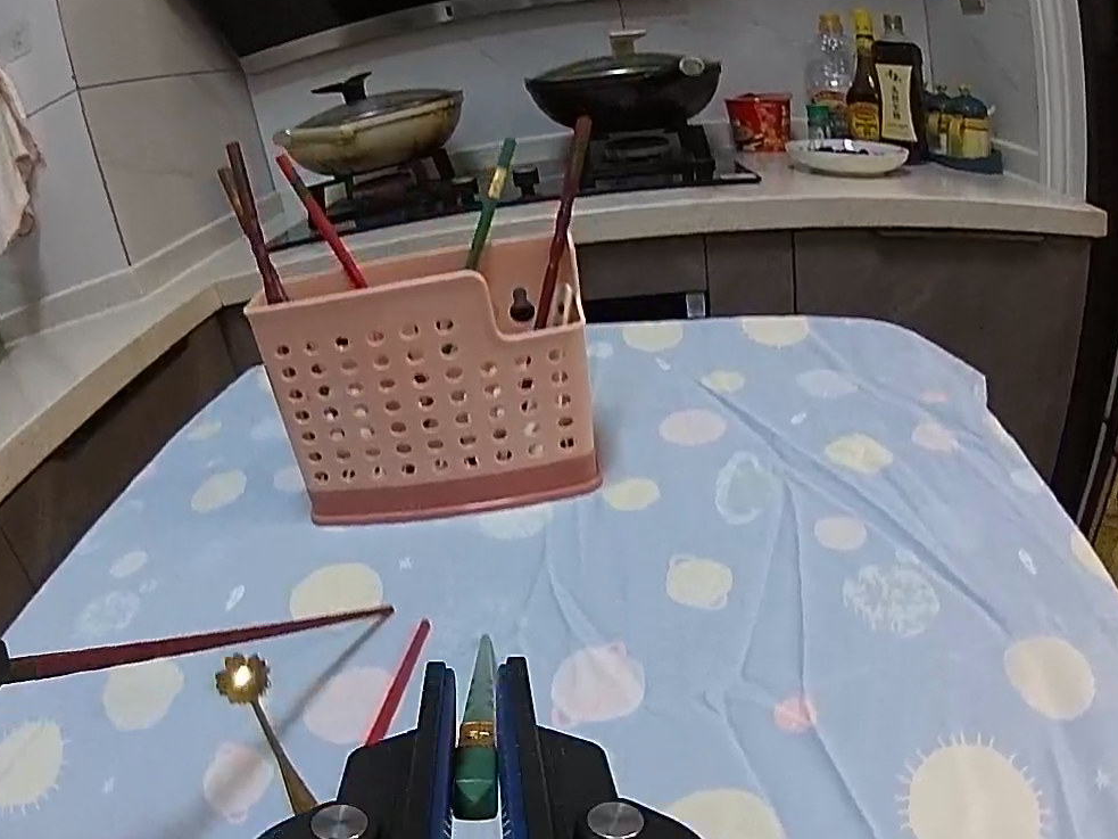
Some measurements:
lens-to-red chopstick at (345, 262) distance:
40.1 cm
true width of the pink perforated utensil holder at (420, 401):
17.7 cm
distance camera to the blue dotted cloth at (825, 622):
29.8 cm
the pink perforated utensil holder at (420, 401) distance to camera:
39.0 cm
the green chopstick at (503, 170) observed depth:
37.6 cm
